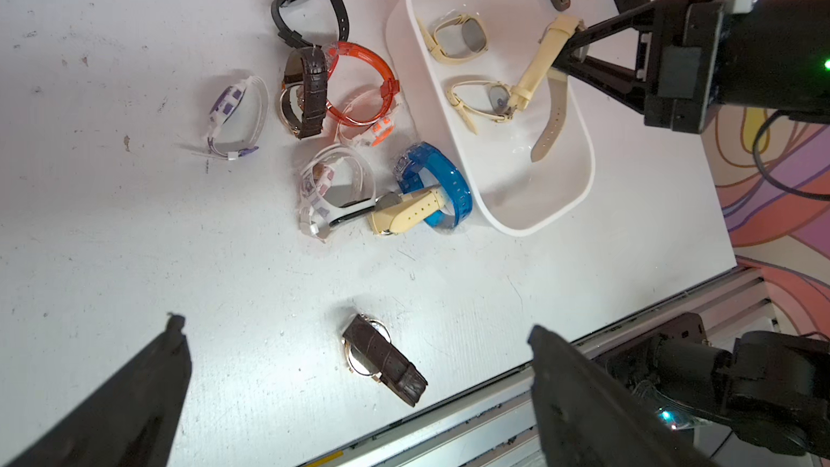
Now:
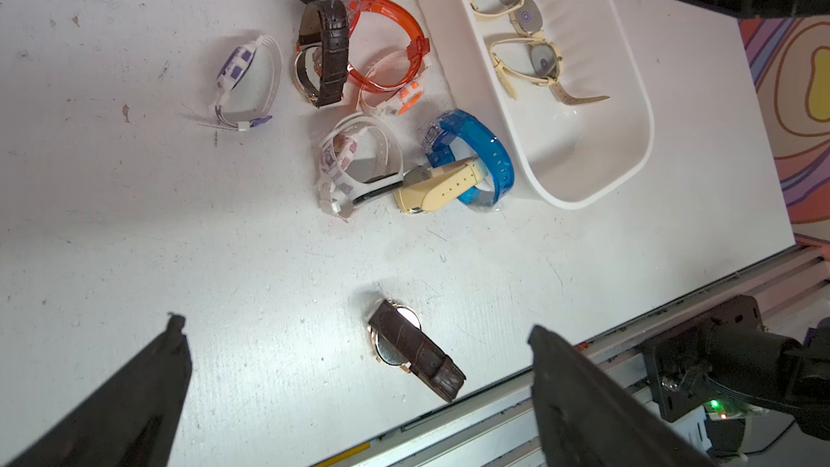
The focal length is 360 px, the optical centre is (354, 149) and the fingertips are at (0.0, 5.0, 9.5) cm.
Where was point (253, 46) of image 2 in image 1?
[243, 85]
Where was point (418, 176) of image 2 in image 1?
[390, 201]
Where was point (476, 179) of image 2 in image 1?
[439, 204]
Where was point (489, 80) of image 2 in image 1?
[445, 118]
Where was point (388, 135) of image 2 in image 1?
[362, 164]
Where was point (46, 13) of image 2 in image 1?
[59, 54]
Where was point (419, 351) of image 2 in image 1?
[386, 359]
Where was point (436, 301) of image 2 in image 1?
[406, 316]
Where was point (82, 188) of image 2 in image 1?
[84, 210]
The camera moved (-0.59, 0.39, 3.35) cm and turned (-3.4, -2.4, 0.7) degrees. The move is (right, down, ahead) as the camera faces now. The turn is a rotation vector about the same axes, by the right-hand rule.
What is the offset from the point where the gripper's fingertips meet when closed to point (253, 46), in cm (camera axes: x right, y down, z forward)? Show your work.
Same point in image 1: (243, 85)
Lens distortion: small, but non-square pixels can throw off triangulation
Depth ≈ 24.2 cm
Right of the camera ≈ -6.8 cm
Down from the camera ≈ -6.5 cm
Offset = (right, down, depth) − fingertips = (-6.8, -6.5, 24.2) − (0.0, 5.0, 9.5) = (-6.8, -11.5, 14.7) cm
Would closing now pinch that exact spot? no
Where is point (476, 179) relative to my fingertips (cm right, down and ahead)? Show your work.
Same point in image 1: (439, 204)
Lens distortion: small
Corrected for the turn = (439, 204) rotated by (3.4, 2.4, -0.7) degrees = (455, 182)
Shift in x = 455 − 476 = -21 px
Pixels from centre = 455 − 354 = 101 px
Depth = (focal length × move right − pixels from centre × move ahead) / shift = (360 × (-0.59) − 101 × 3.35) / (-21) = (-212.4 − 338.35) / (-21) = -550.75 / (-21) = 26.2 cm
Right of the camera ≈ 8.9 cm
Down from the camera ≈ 2.0 cm
Offset = (right, down, depth) − fingertips = (8.9, 2.0, 26.2) − (0.0, 5.0, 9.5) = (8.9, -3.0, 16.7) cm
Would closing now pinch that exact spot? no
